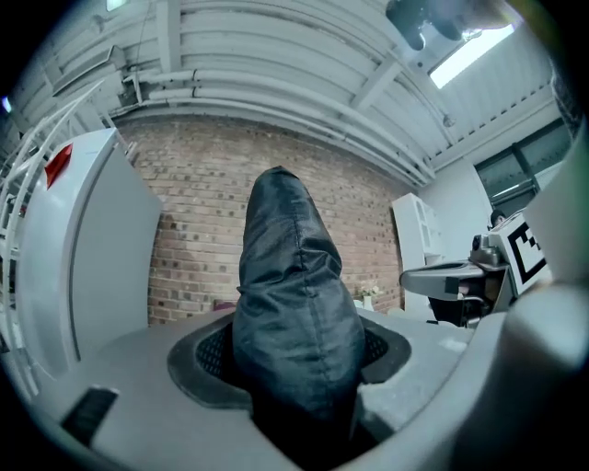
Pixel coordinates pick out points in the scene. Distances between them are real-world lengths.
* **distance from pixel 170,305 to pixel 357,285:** 1.35 m
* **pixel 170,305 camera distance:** 0.62 m
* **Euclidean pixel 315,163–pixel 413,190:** 2.13 m
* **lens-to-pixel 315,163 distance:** 1.25 m
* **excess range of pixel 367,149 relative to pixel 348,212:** 0.18 m
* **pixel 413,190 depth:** 2.00 m
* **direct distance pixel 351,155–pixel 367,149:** 0.22 m
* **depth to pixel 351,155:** 1.51 m
